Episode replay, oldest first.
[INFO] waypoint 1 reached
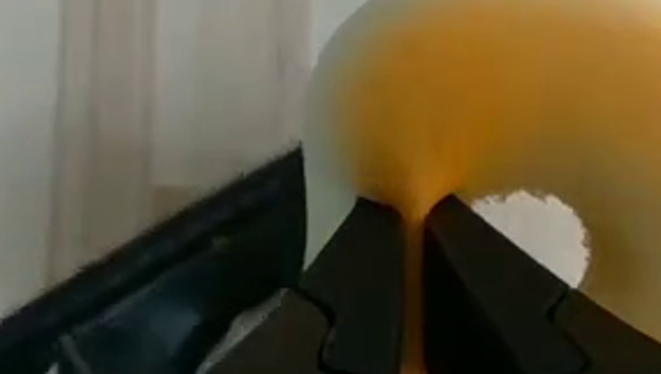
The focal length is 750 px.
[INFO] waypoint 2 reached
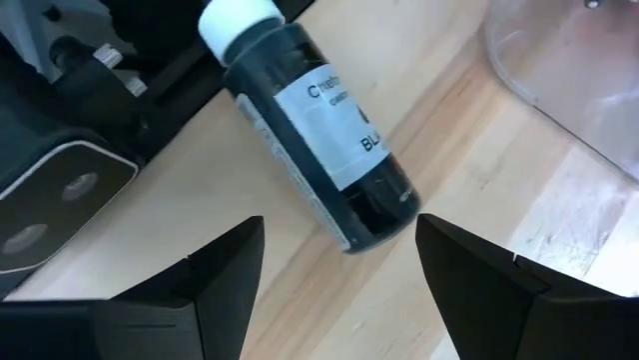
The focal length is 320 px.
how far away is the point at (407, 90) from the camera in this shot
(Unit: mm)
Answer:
approximately 148 mm
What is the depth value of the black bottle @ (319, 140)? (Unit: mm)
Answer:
approximately 103 mm
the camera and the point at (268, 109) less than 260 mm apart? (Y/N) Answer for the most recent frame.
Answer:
Y
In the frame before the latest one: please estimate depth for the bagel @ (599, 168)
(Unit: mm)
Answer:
approximately 104 mm
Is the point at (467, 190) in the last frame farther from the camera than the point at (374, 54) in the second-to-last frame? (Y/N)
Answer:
Y
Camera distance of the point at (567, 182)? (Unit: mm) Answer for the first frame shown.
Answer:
approximately 107 mm
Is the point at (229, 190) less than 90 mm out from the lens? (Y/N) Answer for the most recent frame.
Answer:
N
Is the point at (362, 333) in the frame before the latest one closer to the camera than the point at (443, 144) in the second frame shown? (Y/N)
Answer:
Y
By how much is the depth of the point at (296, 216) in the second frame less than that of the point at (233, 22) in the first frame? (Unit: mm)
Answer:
88 mm
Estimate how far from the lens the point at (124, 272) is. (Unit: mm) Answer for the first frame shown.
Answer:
approximately 174 mm
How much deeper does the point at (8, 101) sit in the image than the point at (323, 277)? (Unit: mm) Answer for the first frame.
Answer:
approximately 127 mm
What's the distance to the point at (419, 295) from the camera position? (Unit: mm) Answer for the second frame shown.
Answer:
approximately 142 mm
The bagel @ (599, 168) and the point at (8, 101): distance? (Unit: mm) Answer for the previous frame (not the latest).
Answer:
approximately 163 mm
